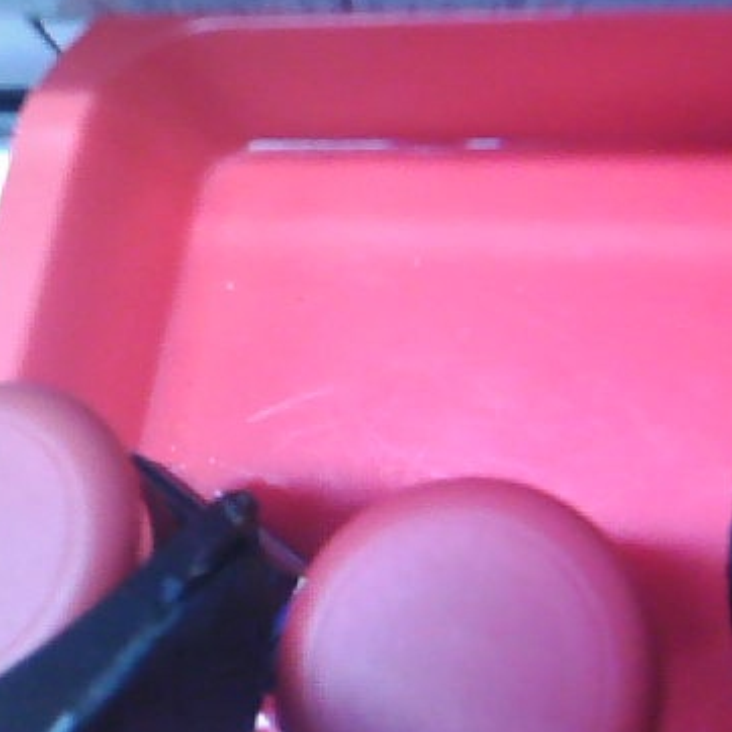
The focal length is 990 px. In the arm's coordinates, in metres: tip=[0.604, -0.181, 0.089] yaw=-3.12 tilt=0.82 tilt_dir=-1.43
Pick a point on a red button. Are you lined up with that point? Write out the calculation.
Red button: pixel (466, 637)
Going straight down, the gripper lands at: (514, 561)
Gap right in the image: about -0.002 m
Gap up in the image: about -0.010 m
Image right, in the arm's axes = (cos(yaw), sin(yaw)) = (cos(-3.12), sin(-3.12)) = (-1.000, -0.022)
Image up, in the arm's axes = (-sin(yaw), cos(yaw)) = (0.022, -1.000)
Move = gap right * image right + gap up * image up = -0.002 * (-1.000, -0.022) + (-0.010) * (0.022, -1.000) = (0.002, 0.010) m
Goal = tip + move = (0.604, -0.181) + (0.002, 0.010) = (0.606, -0.171) m
Distance to move = sqrt(0.002^2 + 0.010^2) = 0.010 m
Lined up (within 0.02 m)? 0.010 < 0.02, so yes
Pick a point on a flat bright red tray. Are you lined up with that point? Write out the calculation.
Flat bright red tray: pixel (658, 292)
Going straight down, the gripper lands at: (514, 561)
Gap right in the image: about 0.022 m
Gap up in the image: about 0.061 m
Image right, in the arm's axes = (cos(yaw), sin(yaw)) = (cos(-3.12), sin(-3.12)) = (-1.000, -0.022)
Image up, in the arm's axes = (-sin(yaw), cos(yaw)) = (0.022, -1.000)
Move = gap right * image right + gap up * image up = 0.022 * (-1.000, -0.022) + 0.061 * (0.022, -1.000) = (-0.021, -0.061) m
Goal = tip + move = (0.604, -0.181) + (-0.021, -0.061) = (0.583, -0.242) m
Distance to move = sqrt((-0.021)^2 + (-0.061)^2) = 0.065 m
Lined up (within 0.02 m)? 0.065 >= 0.02, so no
